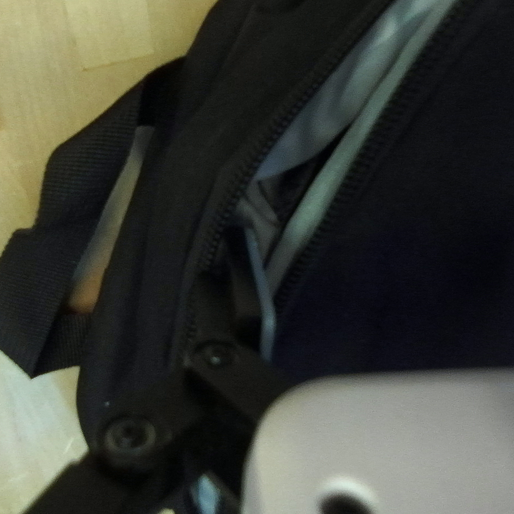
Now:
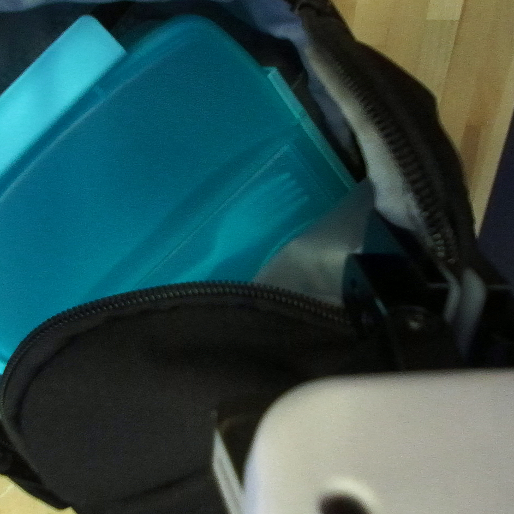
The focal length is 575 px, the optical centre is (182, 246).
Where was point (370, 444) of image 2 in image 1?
on the gripper
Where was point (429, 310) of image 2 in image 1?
on the gripper
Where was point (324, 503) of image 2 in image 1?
on the gripper
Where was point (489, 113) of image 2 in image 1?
out of view
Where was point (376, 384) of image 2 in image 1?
on the gripper
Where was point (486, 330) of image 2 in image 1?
on the gripper
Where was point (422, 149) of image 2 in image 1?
moved
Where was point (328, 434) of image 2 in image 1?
on the gripper
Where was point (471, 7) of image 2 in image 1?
out of view
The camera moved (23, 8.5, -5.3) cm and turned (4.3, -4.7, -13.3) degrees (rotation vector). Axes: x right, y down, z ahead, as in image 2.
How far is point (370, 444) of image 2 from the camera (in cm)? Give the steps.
Same point in image 1: it moves with the camera, so can't triangulate
Estimated depth ≈ 7.1 cm
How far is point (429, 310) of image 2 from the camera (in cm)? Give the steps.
Same point in image 1: it moves with the camera, so can't triangulate
Estimated depth ≈ 11.7 cm
